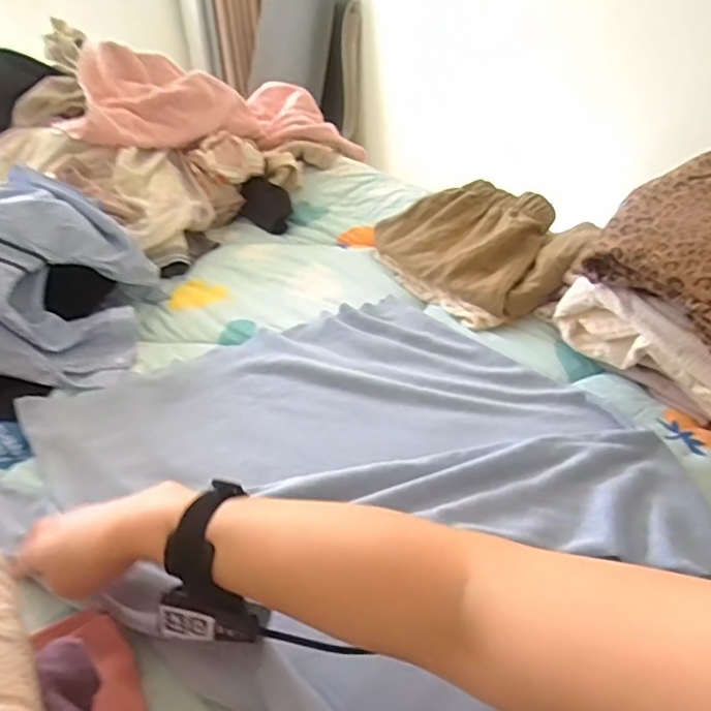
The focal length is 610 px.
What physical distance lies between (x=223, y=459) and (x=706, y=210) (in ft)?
1.785

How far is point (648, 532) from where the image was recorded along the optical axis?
47.8cm

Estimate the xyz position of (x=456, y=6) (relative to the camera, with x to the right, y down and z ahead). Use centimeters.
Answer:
(31.1, -107.7, 187.0)

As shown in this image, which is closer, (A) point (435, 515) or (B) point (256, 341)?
(A) point (435, 515)

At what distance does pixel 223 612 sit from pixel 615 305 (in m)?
0.502

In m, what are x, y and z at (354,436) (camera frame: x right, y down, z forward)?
(-0.001, 0.082, 0.612)

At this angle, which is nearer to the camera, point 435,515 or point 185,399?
point 435,515

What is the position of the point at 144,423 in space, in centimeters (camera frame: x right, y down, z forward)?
(-22.1, 7.1, 63.3)

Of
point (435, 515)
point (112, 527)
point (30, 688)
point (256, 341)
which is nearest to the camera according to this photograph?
point (30, 688)

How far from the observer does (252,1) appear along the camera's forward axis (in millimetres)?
2442

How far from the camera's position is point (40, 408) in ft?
2.130

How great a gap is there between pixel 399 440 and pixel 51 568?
1.056 ft

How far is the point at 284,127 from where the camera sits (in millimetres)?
1204

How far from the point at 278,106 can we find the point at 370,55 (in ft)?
3.799

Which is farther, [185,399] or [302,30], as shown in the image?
[302,30]

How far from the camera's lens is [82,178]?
0.911 metres

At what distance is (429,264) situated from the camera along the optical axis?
2.775ft

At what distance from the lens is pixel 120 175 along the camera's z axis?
0.967m

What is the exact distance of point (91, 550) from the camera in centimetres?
39.6

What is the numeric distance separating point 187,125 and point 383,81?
1.497m

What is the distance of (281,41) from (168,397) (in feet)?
6.556

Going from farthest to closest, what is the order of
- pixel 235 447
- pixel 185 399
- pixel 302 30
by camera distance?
pixel 302 30
pixel 185 399
pixel 235 447

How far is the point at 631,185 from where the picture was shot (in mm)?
1626
